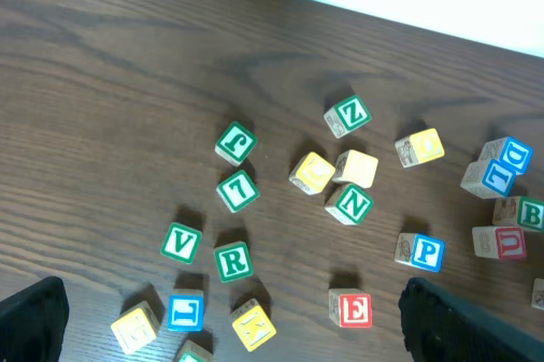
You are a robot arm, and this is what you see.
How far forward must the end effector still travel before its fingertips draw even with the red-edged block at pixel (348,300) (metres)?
That'd be 0.167 metres.
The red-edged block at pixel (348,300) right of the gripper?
Yes.
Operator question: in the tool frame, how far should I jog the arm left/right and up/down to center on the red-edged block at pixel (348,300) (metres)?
Go 0.110 metres to the right and 0.173 metres down.
